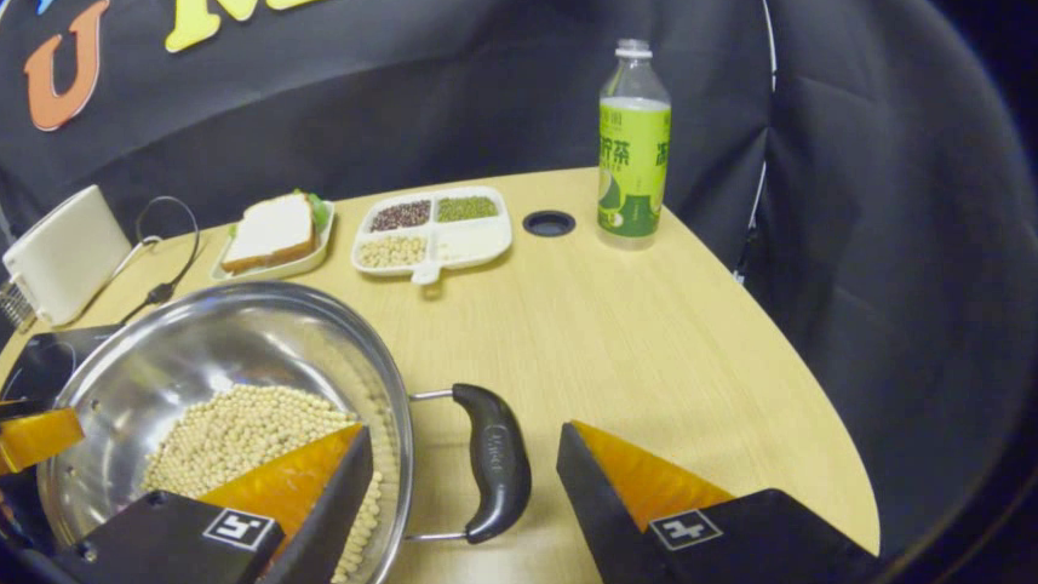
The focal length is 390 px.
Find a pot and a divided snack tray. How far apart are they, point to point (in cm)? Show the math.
Pot: pixel (251, 331), depth ≈ 24.5 cm
Divided snack tray: pixel (462, 244), depth ≈ 36.8 cm
Offset in the image plane ≈ 16.9 cm
Depth offset = 36.8 - 24.5 = 12.3 cm
Total distance = √(offset in the image plane² + depth offset²) = √(16.9² + 12.3²) = 20.9 cm
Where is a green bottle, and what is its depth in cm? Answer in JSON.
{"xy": [634, 98], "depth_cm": 25.7}
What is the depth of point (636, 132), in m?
0.270
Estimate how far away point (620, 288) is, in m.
0.305
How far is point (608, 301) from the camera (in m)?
0.295
